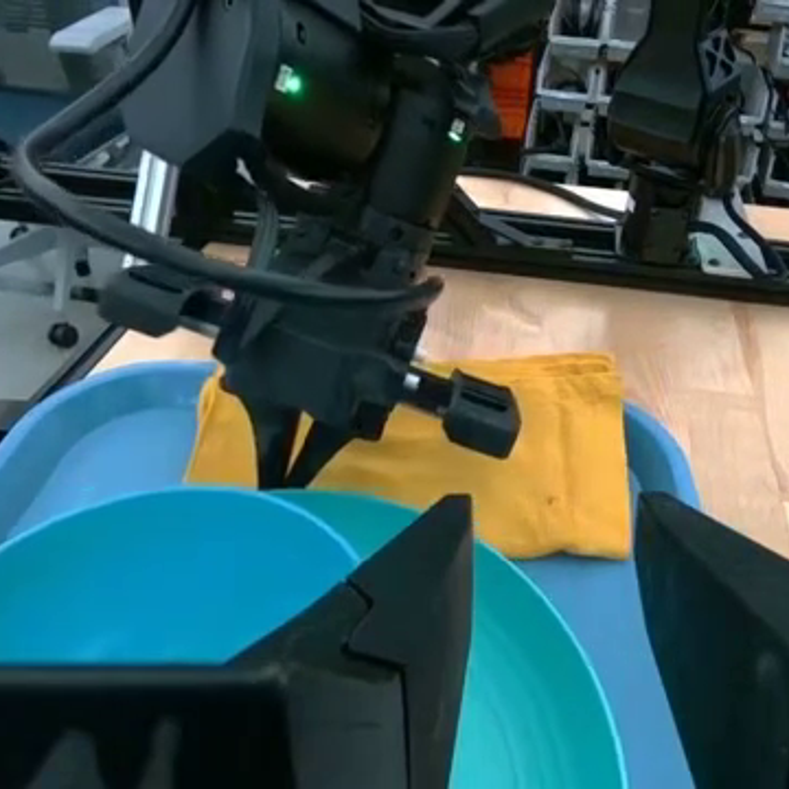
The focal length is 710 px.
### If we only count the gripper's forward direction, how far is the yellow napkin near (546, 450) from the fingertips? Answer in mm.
~244mm

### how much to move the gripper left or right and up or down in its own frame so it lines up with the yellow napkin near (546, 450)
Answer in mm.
right: 22mm, down: 101mm

